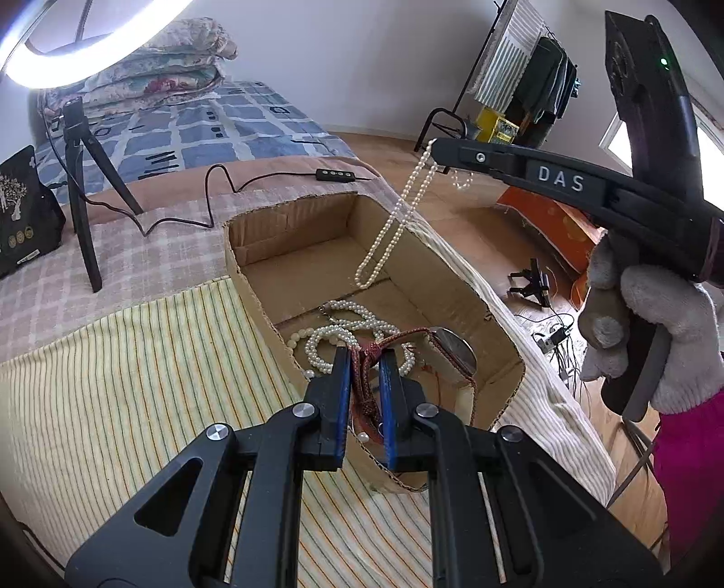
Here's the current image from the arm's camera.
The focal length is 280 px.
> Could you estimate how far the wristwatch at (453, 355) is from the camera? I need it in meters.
0.118
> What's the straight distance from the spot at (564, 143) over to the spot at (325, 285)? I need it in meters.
2.993
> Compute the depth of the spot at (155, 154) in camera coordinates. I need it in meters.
0.398
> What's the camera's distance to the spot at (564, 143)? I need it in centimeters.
195.4
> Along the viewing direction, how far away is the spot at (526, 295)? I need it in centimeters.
92.3
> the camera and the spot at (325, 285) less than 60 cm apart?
yes
